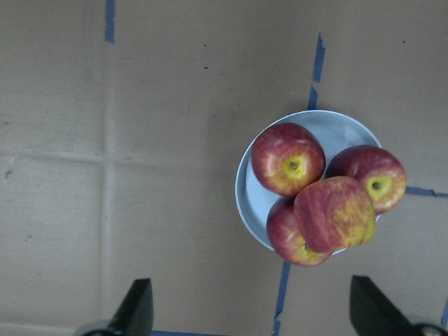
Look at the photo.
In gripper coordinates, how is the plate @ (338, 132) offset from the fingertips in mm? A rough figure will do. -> right: 119; up: 77; forward: 232
